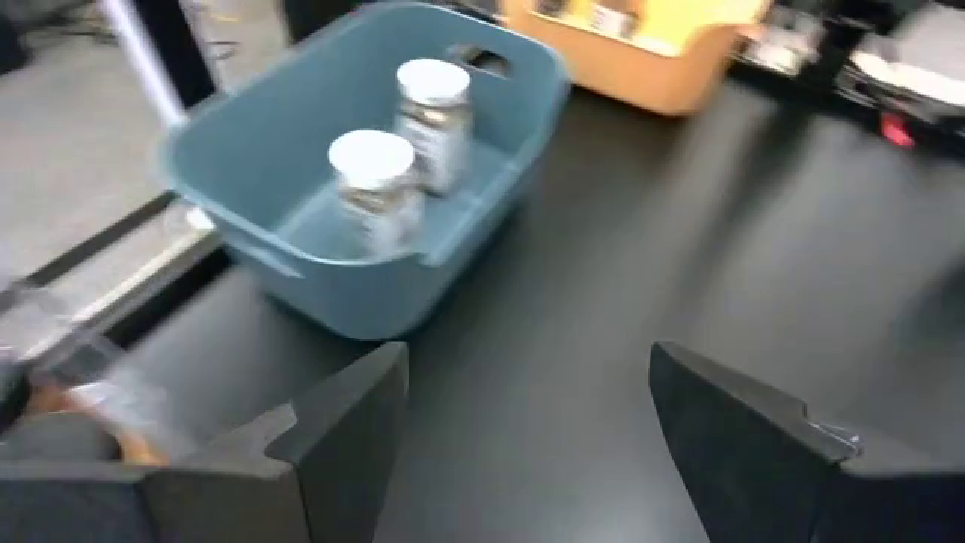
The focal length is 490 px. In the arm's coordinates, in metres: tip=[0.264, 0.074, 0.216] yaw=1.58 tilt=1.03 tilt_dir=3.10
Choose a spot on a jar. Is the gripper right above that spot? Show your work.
Jar: pixel (433, 121)
Going straight down, the gripper lands: below the picture
Offset right in the picture ≈ -0.041 m
Offset up in the picture ≈ 0.285 m
Picture right, in the arm's axes = (cos(yaw), sin(yaw)) = (cos(1.58), sin(1.58)) = (-0.009, 1.000)
Picture up, in the arm's axes = (-sin(yaw), cos(yaw)) = (-1.000, -0.009)
Move = offset right * picture right + offset up * picture up = -0.041 * (-0.009, 1.000) + 0.285 * (-1.000, -0.009) = (-0.285, -0.044) m
Target = tip + move = (0.264, 0.074) + (-0.285, -0.044) = (-0.021, 0.030) m
Distance to move = sqrt((-0.285)^2 + (-0.044)^2) = 0.288 m
Lined up (within 0.02 m)? 0.288 >= 0.02, so no
